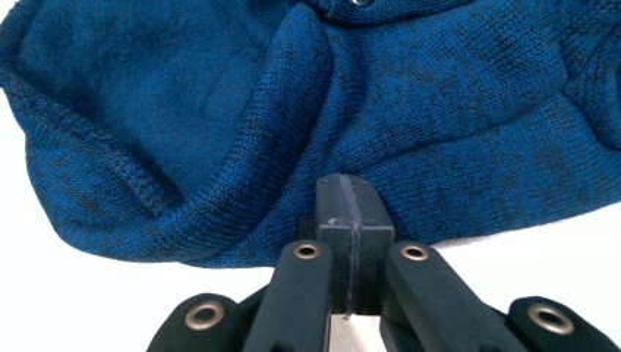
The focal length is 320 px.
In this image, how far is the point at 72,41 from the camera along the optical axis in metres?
0.166

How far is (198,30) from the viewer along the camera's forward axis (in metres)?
0.162

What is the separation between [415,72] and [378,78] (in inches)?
0.56

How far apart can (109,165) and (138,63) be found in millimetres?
63

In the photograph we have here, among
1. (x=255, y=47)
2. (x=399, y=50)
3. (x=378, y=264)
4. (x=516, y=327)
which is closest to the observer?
(x=516, y=327)

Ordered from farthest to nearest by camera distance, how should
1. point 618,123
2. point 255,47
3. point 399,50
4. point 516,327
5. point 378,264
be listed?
1. point 255,47
2. point 399,50
3. point 618,123
4. point 378,264
5. point 516,327

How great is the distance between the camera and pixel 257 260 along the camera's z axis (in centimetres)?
11.6

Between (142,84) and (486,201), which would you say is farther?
(142,84)

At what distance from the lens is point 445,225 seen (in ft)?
0.329

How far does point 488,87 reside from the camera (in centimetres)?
10.6

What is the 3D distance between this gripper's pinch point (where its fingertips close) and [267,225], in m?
0.027

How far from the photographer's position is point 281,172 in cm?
11.5

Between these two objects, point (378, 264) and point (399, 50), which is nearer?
point (378, 264)

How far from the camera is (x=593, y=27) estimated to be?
0.101 m

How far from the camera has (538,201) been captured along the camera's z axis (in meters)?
0.097

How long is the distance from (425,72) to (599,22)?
0.175ft

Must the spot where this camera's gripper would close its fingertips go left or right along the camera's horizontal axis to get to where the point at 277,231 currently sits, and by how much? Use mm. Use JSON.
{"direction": "left", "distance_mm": 21}

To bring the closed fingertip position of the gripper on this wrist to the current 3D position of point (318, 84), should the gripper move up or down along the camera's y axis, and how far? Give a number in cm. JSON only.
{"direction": "up", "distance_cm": 4.0}

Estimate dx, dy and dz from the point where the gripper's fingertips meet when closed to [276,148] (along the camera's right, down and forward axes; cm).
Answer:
(-2.0, -1.6, -0.4)

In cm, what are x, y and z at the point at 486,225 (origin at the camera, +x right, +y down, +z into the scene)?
(5.5, 1.5, 9.9)

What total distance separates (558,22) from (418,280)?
0.102 metres

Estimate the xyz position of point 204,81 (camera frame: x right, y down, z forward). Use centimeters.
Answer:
(-5.0, -4.5, 15.2)

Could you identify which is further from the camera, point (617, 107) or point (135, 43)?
point (135, 43)

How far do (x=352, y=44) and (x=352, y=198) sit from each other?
7.9 cm

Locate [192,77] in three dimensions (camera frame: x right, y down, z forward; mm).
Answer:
(-57, -48, 154)

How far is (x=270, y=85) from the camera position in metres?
0.103
